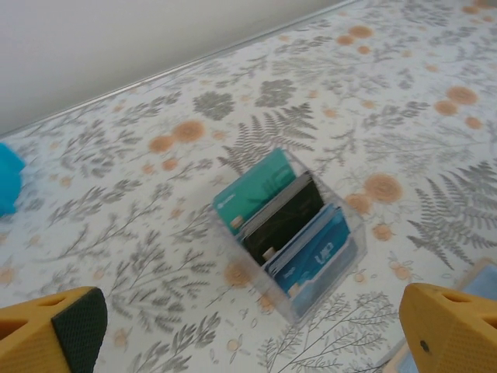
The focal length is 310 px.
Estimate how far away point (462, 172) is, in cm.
35.8
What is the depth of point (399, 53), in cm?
49.3
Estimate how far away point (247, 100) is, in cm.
43.9
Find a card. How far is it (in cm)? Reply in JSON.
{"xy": [237, 203], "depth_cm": 27.1}
